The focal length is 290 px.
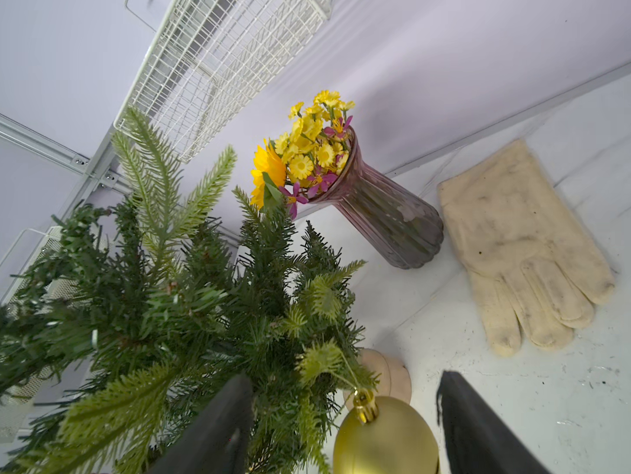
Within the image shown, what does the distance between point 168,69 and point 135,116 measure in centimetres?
26.8

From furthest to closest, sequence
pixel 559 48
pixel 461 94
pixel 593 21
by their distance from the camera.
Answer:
1. pixel 461 94
2. pixel 559 48
3. pixel 593 21

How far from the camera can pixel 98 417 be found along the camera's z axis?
0.137 meters

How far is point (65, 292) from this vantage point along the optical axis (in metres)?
0.190

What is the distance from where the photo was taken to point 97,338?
16.4cm

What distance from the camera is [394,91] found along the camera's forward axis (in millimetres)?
440

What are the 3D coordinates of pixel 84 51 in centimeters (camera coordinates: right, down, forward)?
(-35.9, -27.2, 47.9)

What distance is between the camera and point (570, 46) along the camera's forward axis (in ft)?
1.094

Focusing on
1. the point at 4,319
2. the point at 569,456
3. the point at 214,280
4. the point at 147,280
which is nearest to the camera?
the point at 4,319

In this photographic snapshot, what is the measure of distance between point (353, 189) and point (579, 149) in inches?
11.22

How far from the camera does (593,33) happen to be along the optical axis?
0.317 meters

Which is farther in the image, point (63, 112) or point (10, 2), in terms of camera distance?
point (63, 112)

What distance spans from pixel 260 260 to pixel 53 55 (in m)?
0.524

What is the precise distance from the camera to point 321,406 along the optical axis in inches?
8.98

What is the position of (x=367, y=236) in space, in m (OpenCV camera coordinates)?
(0.074, -0.002, 0.403)

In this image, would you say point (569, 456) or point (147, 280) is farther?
point (569, 456)

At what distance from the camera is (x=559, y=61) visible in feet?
1.145

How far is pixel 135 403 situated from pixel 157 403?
3.4cm

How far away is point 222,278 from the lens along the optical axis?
20.6cm

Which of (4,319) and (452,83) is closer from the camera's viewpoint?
(4,319)

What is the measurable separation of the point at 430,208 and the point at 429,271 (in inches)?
3.37

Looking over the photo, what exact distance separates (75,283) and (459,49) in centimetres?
46.4

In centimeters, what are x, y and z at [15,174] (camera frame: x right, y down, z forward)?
(-62.4, -12.5, 66.6)
